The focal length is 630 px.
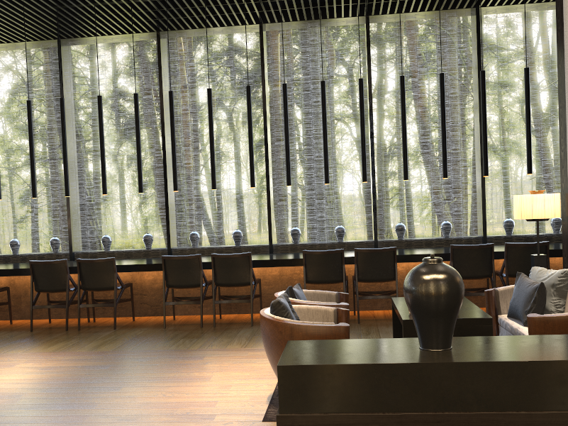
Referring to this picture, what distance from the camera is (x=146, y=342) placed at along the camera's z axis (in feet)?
20.7

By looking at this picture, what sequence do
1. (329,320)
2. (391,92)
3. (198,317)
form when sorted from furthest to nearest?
(391,92) → (198,317) → (329,320)

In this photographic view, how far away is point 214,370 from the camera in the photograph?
507cm

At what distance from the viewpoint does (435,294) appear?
123 inches

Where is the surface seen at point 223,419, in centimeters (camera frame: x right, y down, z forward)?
(-37, 128, 383)

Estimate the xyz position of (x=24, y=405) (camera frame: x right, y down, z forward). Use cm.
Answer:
(-181, 134, 432)

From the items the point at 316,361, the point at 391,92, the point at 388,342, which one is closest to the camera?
the point at 316,361

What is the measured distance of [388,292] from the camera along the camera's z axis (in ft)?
23.5

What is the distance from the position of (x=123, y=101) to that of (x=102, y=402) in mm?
5883

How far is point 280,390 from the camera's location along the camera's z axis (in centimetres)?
303

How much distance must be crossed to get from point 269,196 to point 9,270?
3.56 m

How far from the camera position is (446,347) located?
10.5ft

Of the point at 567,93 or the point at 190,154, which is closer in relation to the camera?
the point at 567,93

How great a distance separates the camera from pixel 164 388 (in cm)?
460

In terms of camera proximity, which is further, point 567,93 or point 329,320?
point 567,93

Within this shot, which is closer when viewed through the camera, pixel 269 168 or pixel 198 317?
pixel 198 317

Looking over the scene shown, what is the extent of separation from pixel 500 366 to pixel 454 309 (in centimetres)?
36

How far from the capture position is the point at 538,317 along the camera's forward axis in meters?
3.88

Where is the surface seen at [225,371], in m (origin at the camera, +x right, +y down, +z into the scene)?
(-0.48, 1.28, 5.03)

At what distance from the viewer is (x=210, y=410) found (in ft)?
13.2

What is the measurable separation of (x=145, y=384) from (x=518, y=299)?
114 inches

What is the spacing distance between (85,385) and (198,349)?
1.33 meters

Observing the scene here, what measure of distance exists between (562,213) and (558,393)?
9.76ft
